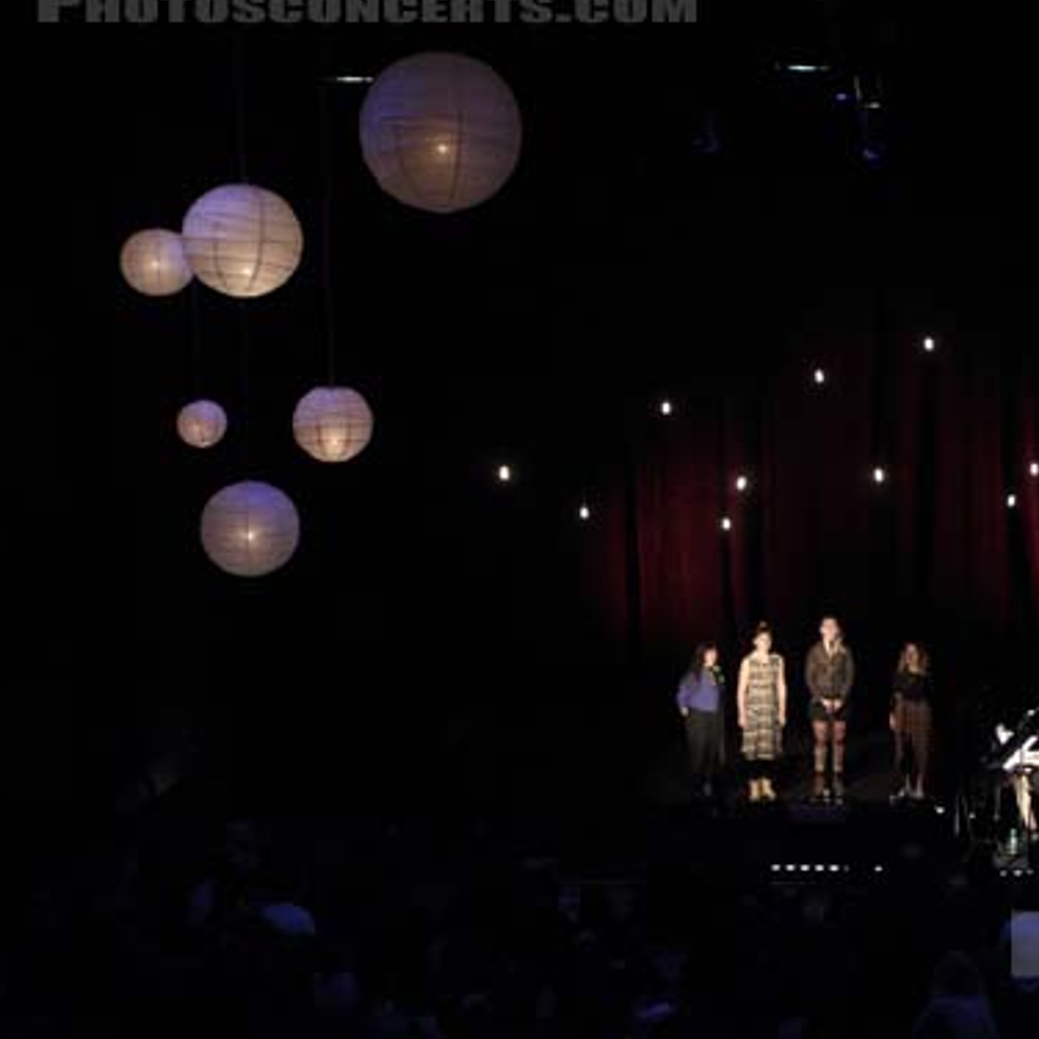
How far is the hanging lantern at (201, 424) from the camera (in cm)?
1068.0
